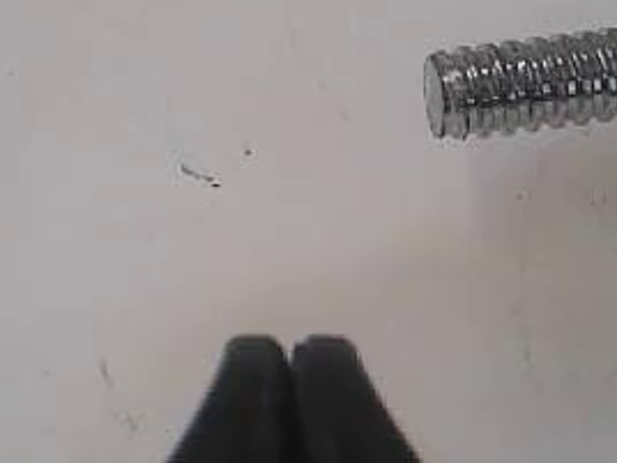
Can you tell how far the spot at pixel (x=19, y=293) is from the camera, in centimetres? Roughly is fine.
Maybe 29cm.
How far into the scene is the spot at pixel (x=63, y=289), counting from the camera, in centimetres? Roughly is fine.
It's 29cm away.
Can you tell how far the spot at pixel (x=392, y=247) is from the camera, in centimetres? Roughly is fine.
Approximately 30cm.
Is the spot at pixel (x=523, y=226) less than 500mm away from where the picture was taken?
yes
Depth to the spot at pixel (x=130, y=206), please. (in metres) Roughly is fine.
Its depth is about 0.31m.
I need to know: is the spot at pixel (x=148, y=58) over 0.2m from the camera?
yes
